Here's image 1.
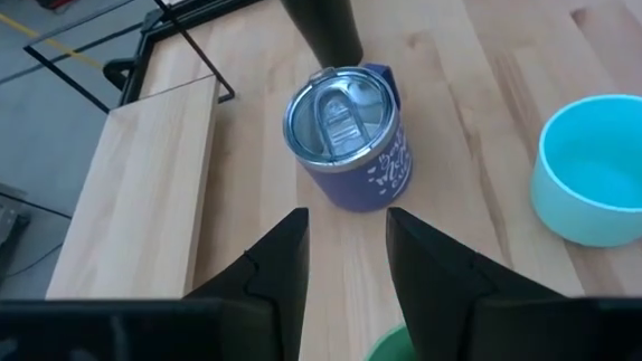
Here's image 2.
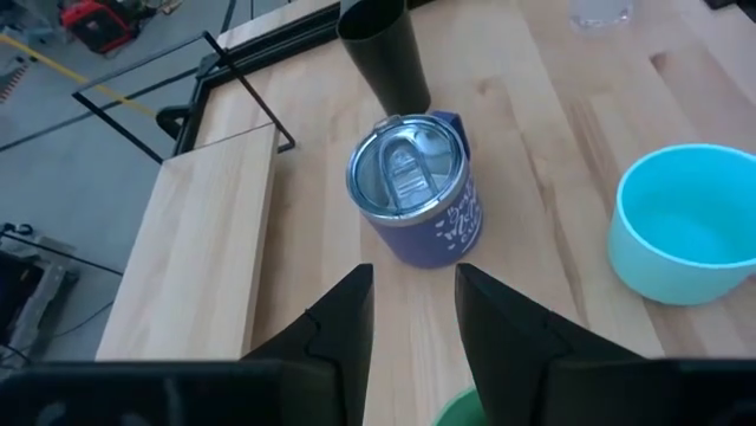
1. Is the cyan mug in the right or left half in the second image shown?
right
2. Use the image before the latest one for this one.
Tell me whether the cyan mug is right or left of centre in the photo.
right
